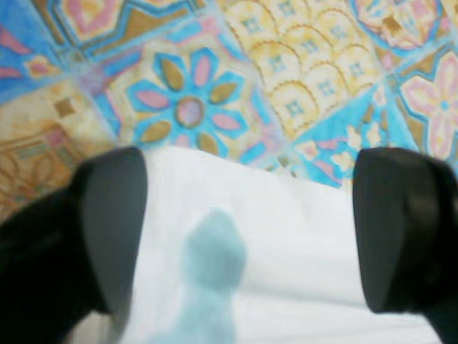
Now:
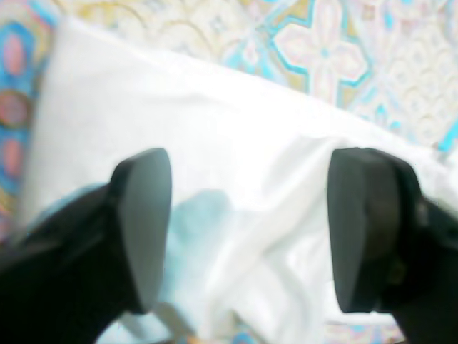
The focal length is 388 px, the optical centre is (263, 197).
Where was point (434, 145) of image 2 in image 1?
out of view
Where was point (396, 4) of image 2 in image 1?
out of view
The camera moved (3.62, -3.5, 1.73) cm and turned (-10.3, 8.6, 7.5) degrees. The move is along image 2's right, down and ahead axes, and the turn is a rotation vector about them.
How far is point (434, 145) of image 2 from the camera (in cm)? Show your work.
In image 1: out of view, so can't triangulate
Estimated depth ≈ 34.8 cm
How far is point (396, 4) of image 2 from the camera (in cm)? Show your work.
In image 1: out of view, so can't triangulate
Estimated depth ≈ 31.4 cm
